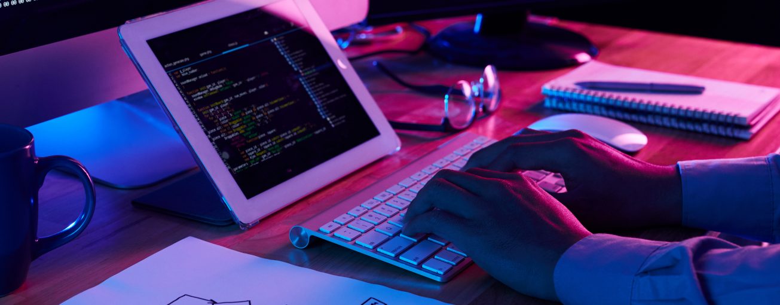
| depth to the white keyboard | 94.0 centimetres |
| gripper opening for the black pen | 0.8 centimetres |
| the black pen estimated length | 14.0 centimetres |
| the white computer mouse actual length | 11.9 centimetres |
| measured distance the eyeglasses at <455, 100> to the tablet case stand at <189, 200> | 31.4 centimetres |
